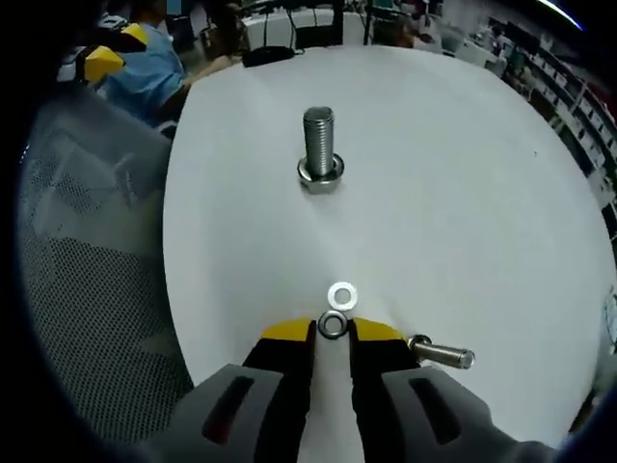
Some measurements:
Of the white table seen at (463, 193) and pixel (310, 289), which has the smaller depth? Pixel (310, 289).
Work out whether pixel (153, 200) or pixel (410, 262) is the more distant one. Pixel (153, 200).
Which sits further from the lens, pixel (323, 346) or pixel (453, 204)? Pixel (453, 204).
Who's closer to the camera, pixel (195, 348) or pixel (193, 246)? Pixel (195, 348).
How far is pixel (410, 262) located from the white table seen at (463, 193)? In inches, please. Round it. 4 inches.
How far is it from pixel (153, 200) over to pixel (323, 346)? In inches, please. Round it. 9 inches.
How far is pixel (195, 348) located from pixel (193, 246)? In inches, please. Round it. 3 inches.
